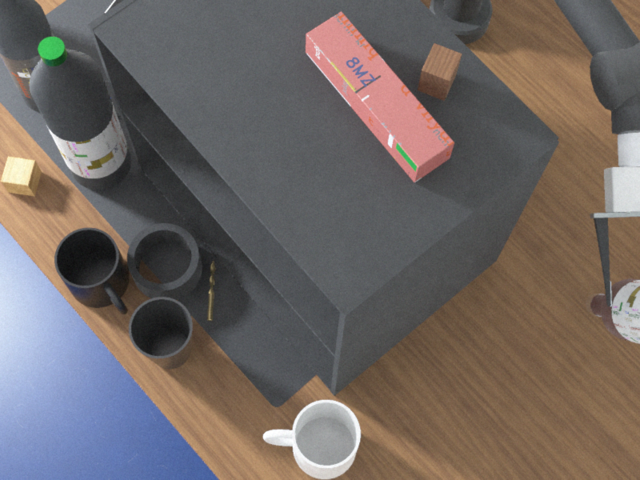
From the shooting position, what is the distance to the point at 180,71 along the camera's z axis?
1115mm

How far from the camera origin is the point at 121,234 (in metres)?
1.451

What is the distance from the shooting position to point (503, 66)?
5.098 ft

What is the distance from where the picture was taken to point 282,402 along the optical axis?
1.373 metres

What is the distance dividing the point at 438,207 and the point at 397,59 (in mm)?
175

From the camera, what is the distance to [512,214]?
123.7cm

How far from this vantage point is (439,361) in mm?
1396

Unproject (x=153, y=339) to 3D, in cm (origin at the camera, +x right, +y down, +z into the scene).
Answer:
(-22.2, 13.3, 139.2)

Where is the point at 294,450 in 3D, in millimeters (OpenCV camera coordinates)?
(-31, 260, 1289)

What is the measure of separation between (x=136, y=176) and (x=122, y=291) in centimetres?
17.5

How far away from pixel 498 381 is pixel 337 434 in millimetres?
227

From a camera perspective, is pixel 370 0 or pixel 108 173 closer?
pixel 370 0

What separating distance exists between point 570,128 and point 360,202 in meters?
0.571

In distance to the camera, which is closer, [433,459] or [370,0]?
[370,0]

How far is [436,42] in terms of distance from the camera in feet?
3.715

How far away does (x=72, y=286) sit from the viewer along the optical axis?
4.387ft

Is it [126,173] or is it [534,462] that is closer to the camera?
[534,462]
